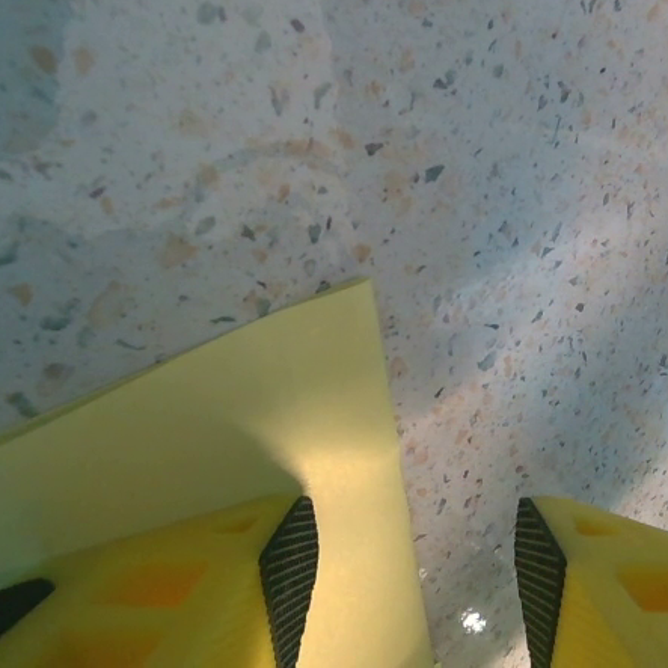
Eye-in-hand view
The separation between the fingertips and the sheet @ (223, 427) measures 1.4 inches.
